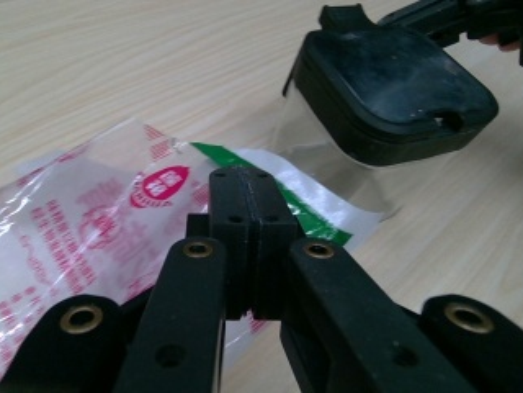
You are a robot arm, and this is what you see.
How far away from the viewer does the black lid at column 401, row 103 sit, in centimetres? 14.3 centimetres
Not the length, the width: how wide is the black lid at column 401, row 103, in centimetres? 7.9 centimetres
